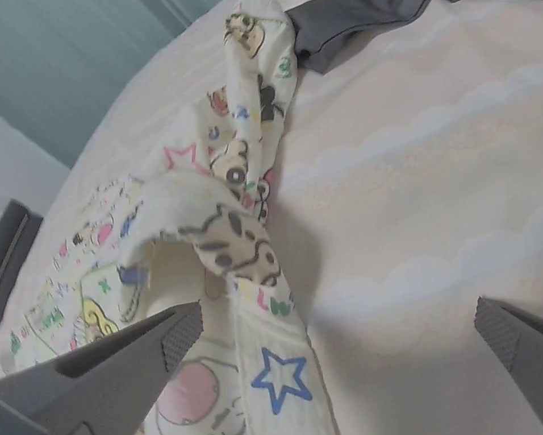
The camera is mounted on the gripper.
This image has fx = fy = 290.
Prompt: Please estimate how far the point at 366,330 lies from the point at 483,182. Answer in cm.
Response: 7.6

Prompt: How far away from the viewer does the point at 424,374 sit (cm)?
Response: 8.9

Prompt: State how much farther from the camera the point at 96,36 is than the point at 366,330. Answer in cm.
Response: 121.3

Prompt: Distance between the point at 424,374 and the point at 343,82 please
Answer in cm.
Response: 18.1

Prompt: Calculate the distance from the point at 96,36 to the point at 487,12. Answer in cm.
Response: 182.8

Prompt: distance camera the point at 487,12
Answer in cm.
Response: 12.9

